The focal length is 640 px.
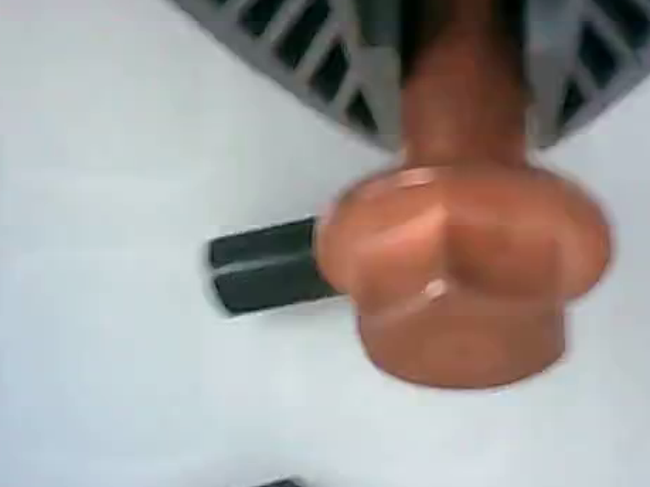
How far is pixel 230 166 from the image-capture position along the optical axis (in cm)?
28.5

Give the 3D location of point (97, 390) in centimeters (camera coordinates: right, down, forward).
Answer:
(-9.4, 6.0, 25.9)

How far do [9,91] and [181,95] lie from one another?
0.237 ft

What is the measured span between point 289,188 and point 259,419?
0.10m

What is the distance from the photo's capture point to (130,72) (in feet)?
0.92

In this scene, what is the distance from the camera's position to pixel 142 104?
279mm

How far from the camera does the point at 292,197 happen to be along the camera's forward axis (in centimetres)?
29.0

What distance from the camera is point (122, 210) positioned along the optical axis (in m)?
0.27

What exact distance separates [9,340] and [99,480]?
6.8 cm

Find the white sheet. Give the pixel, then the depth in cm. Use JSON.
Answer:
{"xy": [10, 286], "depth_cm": 25.7}

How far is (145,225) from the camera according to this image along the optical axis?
273 mm

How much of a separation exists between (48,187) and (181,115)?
0.07 meters

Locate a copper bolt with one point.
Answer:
[465,272]

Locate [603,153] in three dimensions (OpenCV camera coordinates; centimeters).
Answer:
(13.0, -4.2, 31.4)

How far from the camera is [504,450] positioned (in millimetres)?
298

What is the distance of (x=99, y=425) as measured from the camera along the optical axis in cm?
25.7
